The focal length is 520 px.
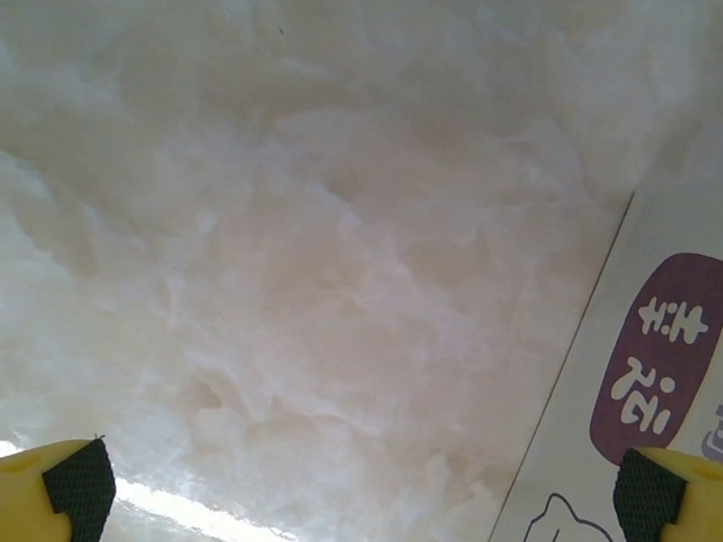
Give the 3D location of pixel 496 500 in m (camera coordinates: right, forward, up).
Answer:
(0.053, 0.198, -0.090)

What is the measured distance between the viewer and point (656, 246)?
0.550 ft

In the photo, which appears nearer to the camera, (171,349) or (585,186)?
(171,349)

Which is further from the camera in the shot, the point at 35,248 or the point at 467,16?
the point at 467,16

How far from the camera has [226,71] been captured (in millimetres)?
154

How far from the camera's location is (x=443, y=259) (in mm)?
180

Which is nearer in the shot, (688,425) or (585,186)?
(688,425)

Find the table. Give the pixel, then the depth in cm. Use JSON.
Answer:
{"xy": [343, 226], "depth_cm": 16.9}

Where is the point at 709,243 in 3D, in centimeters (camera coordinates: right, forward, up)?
(9.9, 14.5, 0.8)

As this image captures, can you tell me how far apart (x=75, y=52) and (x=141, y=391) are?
0.100 metres

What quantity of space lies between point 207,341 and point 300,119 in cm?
7.5

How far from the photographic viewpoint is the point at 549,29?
0.588 feet

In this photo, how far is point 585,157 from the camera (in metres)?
0.189

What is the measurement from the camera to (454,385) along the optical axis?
18.7cm

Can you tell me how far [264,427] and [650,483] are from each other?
0.390 ft

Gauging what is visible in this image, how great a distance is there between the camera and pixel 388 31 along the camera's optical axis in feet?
0.541

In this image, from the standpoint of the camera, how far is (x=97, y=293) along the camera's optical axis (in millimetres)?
151

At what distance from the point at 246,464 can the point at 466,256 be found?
0.103 m
